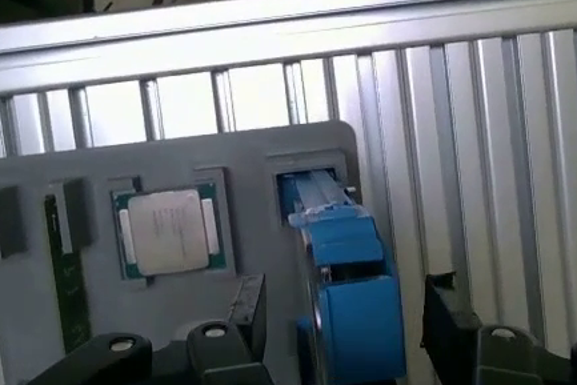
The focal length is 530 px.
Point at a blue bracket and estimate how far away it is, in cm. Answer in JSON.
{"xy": [352, 273], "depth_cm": 14.7}
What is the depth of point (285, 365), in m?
0.284
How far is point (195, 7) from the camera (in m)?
0.294
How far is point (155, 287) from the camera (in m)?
0.283
